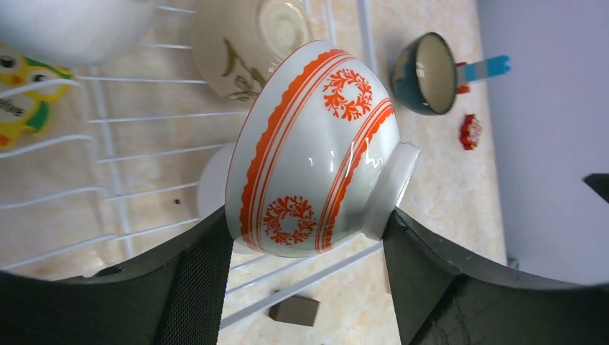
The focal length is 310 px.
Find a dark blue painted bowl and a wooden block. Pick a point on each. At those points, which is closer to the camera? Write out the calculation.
Dark blue painted bowl: pixel (415, 67), depth ≈ 43.1 cm
Wooden block: pixel (294, 310), depth ≈ 35.3 cm
Comparison: 35.3 < 43.1
Answer: wooden block
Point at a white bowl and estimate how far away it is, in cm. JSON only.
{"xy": [322, 163], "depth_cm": 11.5}
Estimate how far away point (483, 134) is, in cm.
73.2
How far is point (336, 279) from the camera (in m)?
0.41
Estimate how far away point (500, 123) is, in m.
0.80
